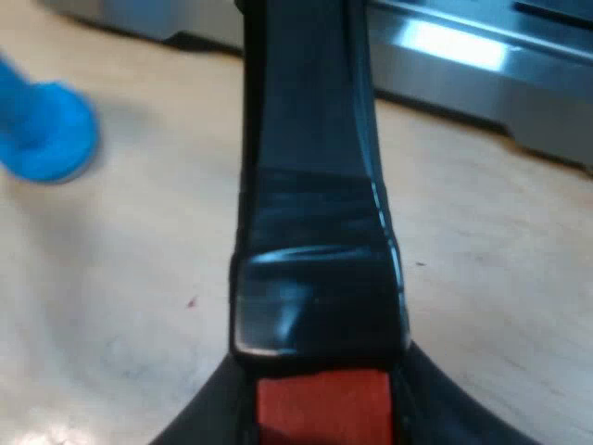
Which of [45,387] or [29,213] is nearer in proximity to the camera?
[45,387]

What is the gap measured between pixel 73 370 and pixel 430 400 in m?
0.215

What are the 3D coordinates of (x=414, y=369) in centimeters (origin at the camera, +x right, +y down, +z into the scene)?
(1.6, 2.0, 8.3)

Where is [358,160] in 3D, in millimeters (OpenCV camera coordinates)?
(8, -11, 87)

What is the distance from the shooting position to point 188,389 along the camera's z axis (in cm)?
24.9

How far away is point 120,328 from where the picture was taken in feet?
0.844

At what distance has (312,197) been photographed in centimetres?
8.5

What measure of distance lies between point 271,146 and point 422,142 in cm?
20.2

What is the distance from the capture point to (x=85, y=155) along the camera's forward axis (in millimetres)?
270

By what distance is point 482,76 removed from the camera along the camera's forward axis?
0.228 metres

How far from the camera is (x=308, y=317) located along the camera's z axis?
0.260 ft

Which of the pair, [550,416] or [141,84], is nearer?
[550,416]

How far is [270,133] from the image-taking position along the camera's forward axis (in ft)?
0.288

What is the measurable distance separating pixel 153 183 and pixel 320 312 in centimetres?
21.3

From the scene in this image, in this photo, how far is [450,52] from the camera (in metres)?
0.228

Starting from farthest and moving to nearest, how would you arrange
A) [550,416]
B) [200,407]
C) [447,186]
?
[447,186] → [550,416] → [200,407]

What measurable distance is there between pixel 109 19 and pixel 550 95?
20.1 centimetres
